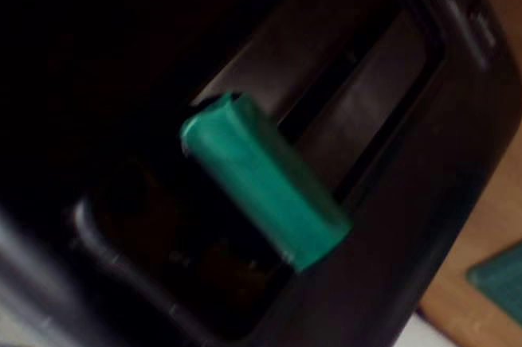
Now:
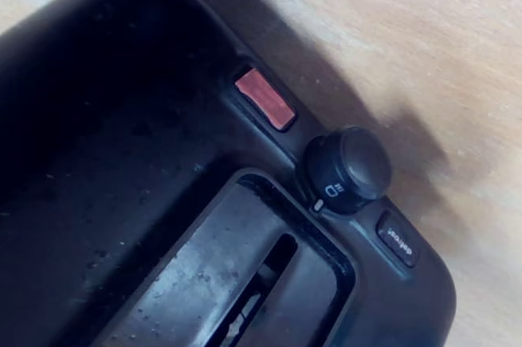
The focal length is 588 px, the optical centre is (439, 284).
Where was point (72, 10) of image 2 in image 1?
out of view
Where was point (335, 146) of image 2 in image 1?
out of view
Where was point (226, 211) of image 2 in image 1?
out of view
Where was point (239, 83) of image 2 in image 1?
out of view
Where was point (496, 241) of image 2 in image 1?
out of view
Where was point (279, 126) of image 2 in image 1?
out of view
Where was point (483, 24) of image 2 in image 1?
out of view
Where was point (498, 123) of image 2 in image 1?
out of view
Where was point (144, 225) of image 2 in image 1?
out of view
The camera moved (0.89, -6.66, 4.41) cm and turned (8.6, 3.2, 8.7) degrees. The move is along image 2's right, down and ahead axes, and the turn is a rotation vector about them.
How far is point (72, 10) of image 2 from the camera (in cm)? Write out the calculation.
Match in image 1: out of view, so can't triangulate
Depth ≈ 22.1 cm
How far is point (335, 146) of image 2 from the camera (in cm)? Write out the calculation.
Match in image 1: out of view, so can't triangulate
Depth ≈ 26.5 cm
